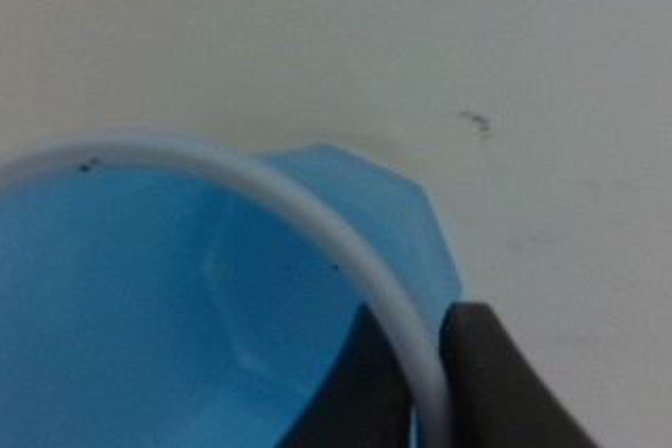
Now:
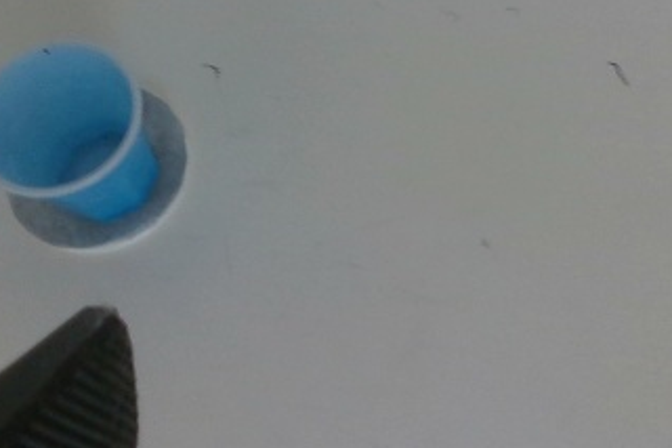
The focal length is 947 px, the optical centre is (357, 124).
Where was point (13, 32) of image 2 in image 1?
[142, 38]
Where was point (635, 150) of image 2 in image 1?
out of view
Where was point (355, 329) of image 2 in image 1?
out of view
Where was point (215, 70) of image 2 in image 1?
[472, 113]
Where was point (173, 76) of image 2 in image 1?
[401, 124]
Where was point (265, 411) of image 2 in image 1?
out of view
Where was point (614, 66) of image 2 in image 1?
out of view
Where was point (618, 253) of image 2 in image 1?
out of view
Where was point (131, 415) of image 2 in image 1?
on the gripper
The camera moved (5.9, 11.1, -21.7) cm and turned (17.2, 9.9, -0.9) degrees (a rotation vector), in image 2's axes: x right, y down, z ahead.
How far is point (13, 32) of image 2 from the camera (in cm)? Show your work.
In image 1: (142, 38)
Lens distortion: small
Corrected for the turn = (142, 38) rotated by (-17.2, -9.9, 0.9) degrees = (-47, 324)
Parallax in y = 324 - 32 = 292 px
Pixels from centre = 324 - 124 = 200 px
Depth = (focal length × move down - pixels from centre × move ahead) / parallax = (947 × 11.1 - 200 × (-21.7)) / 292 = (10511.7 - (-4340)) / 292 = 14851.7 / 292 = 50.9 cm
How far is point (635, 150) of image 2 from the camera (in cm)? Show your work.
In image 1: out of view, so can't triangulate
Depth by eye ≈ 46.7 cm
